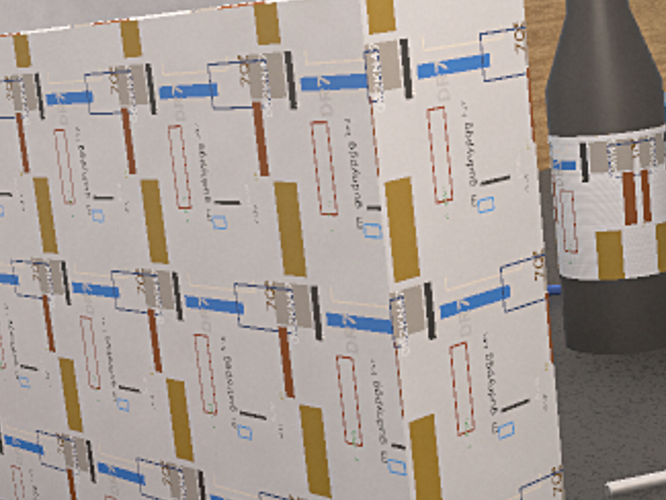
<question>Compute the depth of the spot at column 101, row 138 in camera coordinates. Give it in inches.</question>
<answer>18.5 inches</answer>
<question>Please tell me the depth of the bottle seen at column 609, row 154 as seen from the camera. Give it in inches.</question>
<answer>30.3 inches</answer>
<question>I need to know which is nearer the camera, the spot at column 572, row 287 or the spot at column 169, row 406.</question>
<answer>the spot at column 169, row 406</answer>
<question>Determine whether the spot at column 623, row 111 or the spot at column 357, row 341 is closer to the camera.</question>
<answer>the spot at column 357, row 341</answer>
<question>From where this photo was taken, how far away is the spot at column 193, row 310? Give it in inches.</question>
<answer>17.8 inches</answer>
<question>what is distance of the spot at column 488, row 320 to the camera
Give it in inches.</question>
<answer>16.3 inches</answer>
